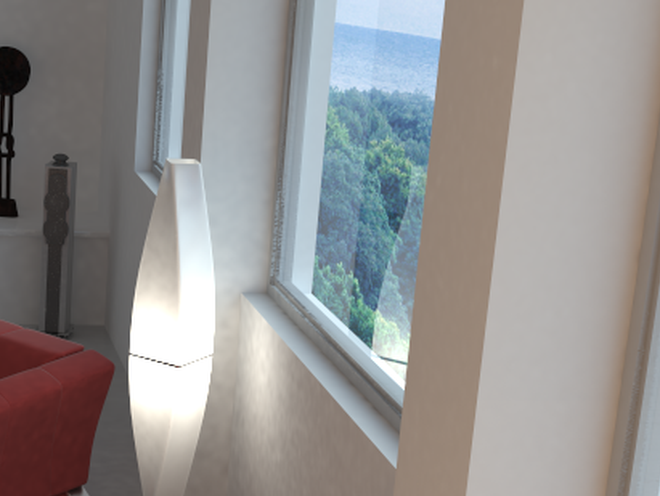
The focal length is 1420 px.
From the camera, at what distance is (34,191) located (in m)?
9.63

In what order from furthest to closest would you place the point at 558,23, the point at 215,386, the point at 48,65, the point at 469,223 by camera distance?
the point at 48,65 > the point at 215,386 > the point at 469,223 > the point at 558,23

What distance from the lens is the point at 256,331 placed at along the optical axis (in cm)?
542

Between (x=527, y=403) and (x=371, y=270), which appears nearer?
(x=527, y=403)

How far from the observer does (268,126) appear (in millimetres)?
5537

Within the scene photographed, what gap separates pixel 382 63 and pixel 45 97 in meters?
5.45

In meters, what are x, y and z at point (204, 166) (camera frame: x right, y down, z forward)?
(-0.48, -0.32, 5.50)

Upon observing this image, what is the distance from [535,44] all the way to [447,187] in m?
0.43

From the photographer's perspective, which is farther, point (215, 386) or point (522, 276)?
point (215, 386)

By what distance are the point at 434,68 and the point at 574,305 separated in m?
1.34

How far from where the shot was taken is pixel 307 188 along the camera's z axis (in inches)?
207

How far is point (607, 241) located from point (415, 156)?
4.48ft

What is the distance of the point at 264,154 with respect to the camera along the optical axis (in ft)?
18.2

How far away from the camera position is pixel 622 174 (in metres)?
2.86

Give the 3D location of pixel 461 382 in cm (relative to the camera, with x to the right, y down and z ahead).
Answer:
(27, 28, 296)

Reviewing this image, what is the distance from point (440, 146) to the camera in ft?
10.2

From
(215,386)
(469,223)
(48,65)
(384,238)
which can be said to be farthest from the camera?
(48,65)

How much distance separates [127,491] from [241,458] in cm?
123

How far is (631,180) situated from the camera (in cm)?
287

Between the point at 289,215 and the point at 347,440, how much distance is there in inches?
53.9

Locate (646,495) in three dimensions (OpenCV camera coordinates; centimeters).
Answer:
(62, 49, 291)

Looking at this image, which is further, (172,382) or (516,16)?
(172,382)

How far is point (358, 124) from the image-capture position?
4697 mm
